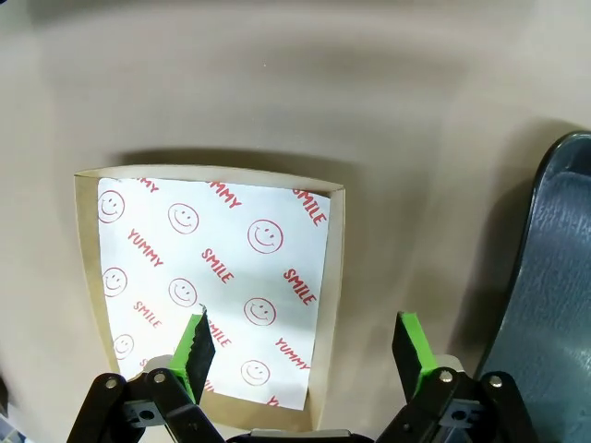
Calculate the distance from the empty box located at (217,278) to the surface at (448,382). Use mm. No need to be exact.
126 mm
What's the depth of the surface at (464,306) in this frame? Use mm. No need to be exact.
160 mm
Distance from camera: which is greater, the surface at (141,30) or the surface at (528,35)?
The surface at (141,30)
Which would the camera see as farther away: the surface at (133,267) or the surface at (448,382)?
The surface at (133,267)
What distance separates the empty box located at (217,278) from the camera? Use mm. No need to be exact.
173 mm
